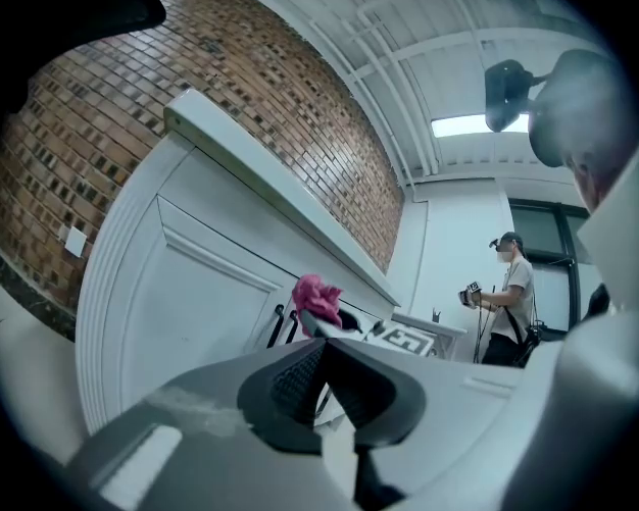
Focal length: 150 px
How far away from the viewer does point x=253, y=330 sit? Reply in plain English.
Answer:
Approximately 26.0cm.
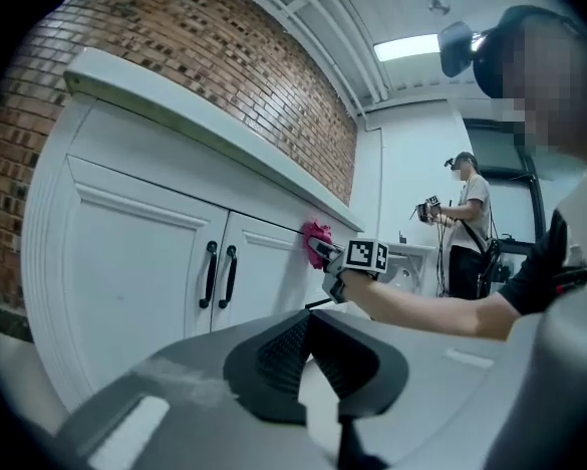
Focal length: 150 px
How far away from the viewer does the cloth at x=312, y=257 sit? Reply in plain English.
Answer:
Approximately 39.8cm.
